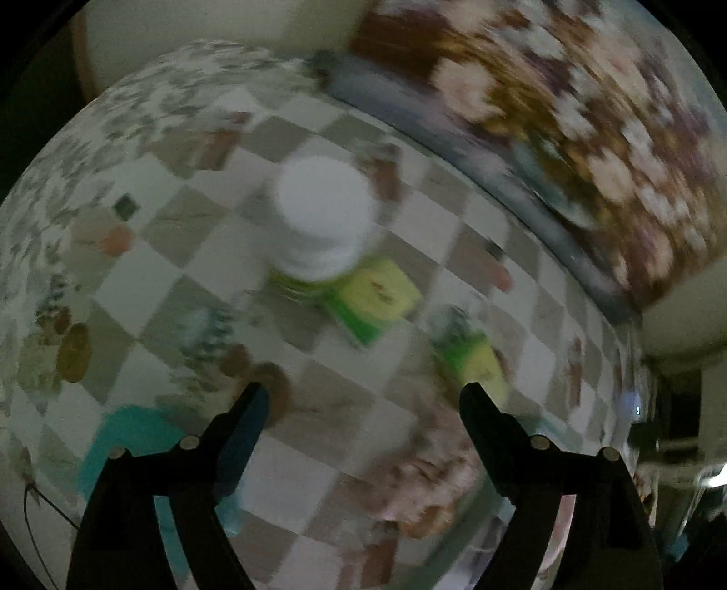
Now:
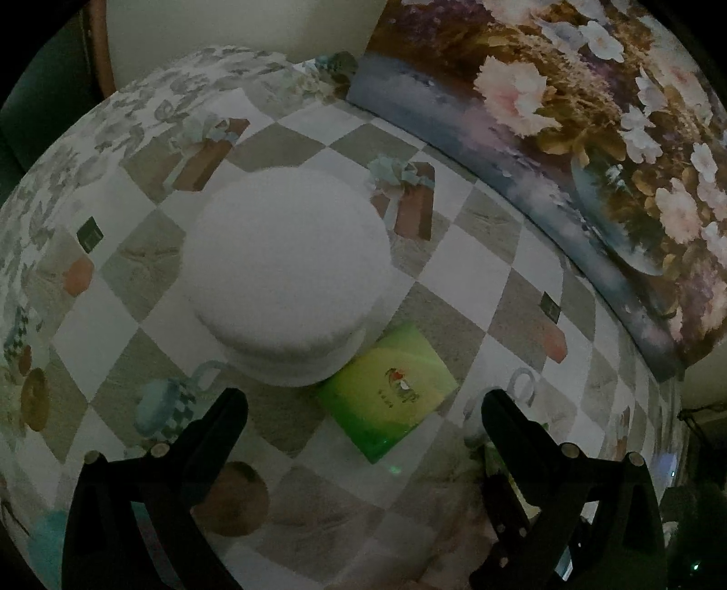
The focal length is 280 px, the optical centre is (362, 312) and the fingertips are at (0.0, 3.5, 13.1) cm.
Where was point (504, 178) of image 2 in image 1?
[457, 154]
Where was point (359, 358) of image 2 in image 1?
[353, 277]
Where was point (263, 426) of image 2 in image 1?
[286, 333]
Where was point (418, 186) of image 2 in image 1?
[387, 162]
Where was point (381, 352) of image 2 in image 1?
[367, 273]
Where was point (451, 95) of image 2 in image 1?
[414, 90]
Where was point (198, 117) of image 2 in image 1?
[209, 111]
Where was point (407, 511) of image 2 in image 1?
[395, 398]
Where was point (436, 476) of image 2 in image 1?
[413, 370]
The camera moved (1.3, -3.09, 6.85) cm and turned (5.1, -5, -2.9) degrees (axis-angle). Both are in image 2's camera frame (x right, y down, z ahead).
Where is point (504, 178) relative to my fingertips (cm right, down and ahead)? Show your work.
In image 1: (457, 154)
Lens distortion: too large to triangulate
Depth ≈ 22.6 cm
Right of the camera ≈ 13.9 cm
Down from the camera ≈ -13.1 cm
From the fingertips = (right, down, depth) - fingertips = (13.9, -13.1, 22.6) - (0.0, 3.5, 13.1) = (13.9, -16.6, 9.5) cm
Between the fingers? no
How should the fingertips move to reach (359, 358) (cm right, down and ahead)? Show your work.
In image 1: (353, 277)
Lens distortion: small
Corrected for the turn = (353, 277) rotated by (-5.1, 5, 2.9) degrees = (379, 302)
Parallax in y = 302 - 358 = -56 px
Pixels from centre = 302 - 312 = -10 px
Depth = (focal length * move down - pixels from centre * move ahead) / parallax = (280 * (-3.09) - (-10) * 6.85) / (-56) = (-865.2 - (-68.5)) / (-56) = -796.7 / (-56) = 14.2 cm
Right of the camera = (x - centre x) * depth / focal length = (359 - 362) * 14.2 / 280 = -0.2 cm
Down from the camera = (y - centre y) * depth / focal length = (358 - 312) * 14.2 / 280 = 2.3 cm
From the fingertips = (right, down, depth) - fingertips = (-0.2, 2.3, 14.2) - (0.0, 3.5, 13.1) = (-0.2, -1.2, 1.1) cm
Between the fingers? maybe
